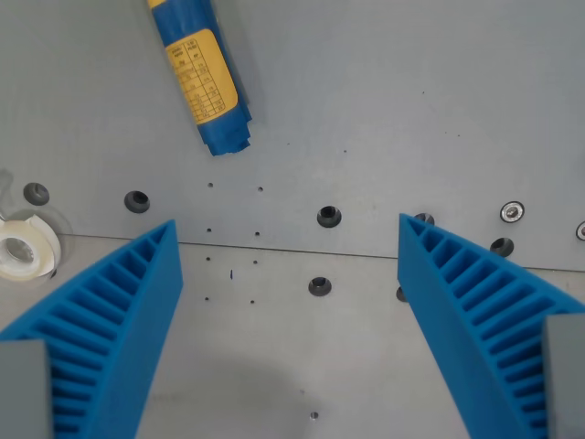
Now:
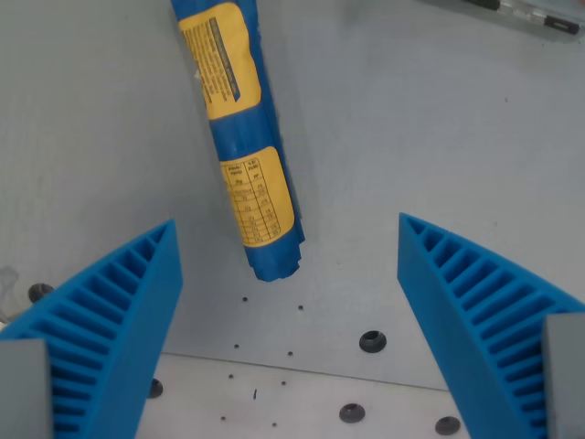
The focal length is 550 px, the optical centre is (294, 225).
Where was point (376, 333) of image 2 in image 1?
[331, 208]
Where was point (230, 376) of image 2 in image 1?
[207, 258]
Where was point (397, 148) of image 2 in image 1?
[324, 28]
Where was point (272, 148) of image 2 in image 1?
[208, 31]
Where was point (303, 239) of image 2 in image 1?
[249, 118]
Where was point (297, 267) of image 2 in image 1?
[247, 144]
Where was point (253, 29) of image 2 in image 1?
out of view
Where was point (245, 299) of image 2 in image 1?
[209, 184]
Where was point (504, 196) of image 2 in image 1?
[426, 65]
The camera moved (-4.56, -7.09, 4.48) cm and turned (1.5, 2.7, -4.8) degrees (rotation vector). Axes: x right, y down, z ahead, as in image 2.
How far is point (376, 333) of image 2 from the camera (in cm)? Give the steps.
Match in image 1: (331, 208)
Lens distortion: small
Corrected for the turn = (331, 208) rotated by (-1.5, -2.7, 4.8) degrees = (306, 224)
Shift in y = 224 - 333 = -109 px
Pixels from centre = 224 - 225 = -1 px
Depth = (focal length * move down - pixels from centre * move ahead) / shift = (550 * (-7.09) - (-1) * 4.48) / (-109) = (-3899.5 - (-4.48)) / (-109) = -3895.02 / (-109) = 35.7 cm
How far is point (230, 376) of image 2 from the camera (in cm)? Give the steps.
Match in image 1: (207, 258)
Lens distortion: small
Corrected for the turn = (207, 258) rotated by (-1.5, -2.7, 4.8) degrees = (177, 264)
Shift in y = 264 - 376 = -112 px
Pixels from centre = 264 - 225 = 39 px
Depth = (focal length * move down - pixels from centre * move ahead) / shift = (550 * (-7.09) - 39 * 4.48) / (-112) = (-3899.5 - 174.72) / (-112) = -4074.22 / (-112) = 36.4 cm
